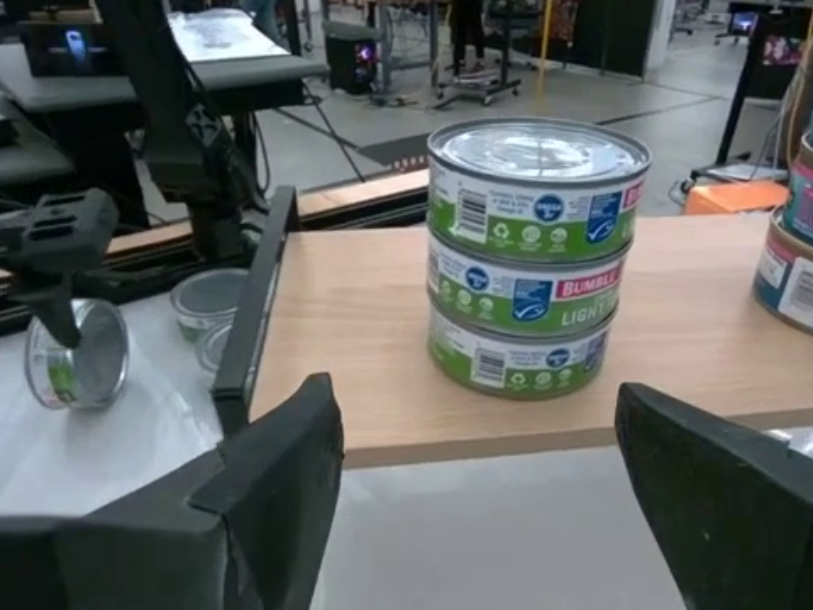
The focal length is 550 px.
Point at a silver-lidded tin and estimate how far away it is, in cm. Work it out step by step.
Location: (75, 375)
Edge pixels: (26, 354), (127, 354)
Span in the image = 127 - 26 = 101 px
Actual span: about 7.4 cm
Distance = focal length * actual span / span in the image = 550 * 7.4 / 101 = 40.3 cm
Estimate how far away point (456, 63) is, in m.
4.966
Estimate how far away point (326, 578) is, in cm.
32.5
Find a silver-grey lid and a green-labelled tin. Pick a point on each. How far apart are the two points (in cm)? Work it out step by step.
Silver-grey lid: at (522, 149), depth: about 21.4 cm
Green-labelled tin: at (537, 178), depth: about 18.4 cm
Difference in the image plane: about 1.8 cm
Depth difference = 21.4 - 18.4 = 3.0 cm
Total distance = sqrt(difference in the image plane^2 + depth difference^2) = sqrt(1.8^2 + 3.0^2) = 3.5 cm
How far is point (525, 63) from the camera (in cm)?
533.2
